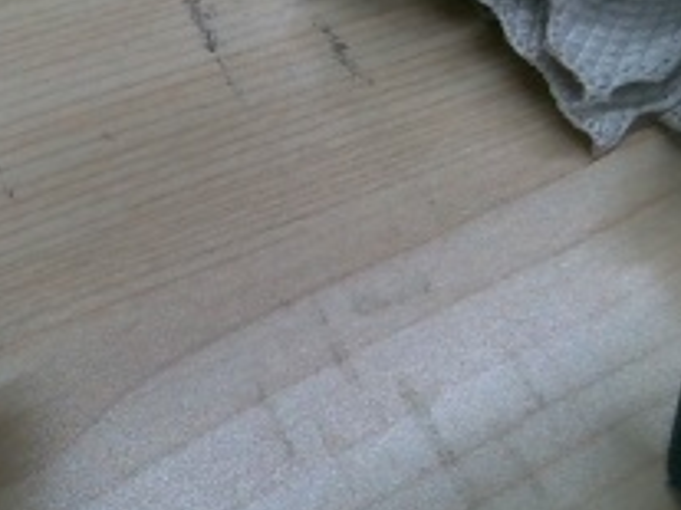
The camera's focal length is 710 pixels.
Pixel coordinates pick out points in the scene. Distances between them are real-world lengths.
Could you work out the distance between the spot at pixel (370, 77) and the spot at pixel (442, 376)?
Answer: 55 mm
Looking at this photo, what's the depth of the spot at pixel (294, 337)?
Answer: 101 mm
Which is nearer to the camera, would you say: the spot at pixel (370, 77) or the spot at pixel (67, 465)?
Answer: the spot at pixel (67, 465)
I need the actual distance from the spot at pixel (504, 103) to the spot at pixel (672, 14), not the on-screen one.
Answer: 27 mm
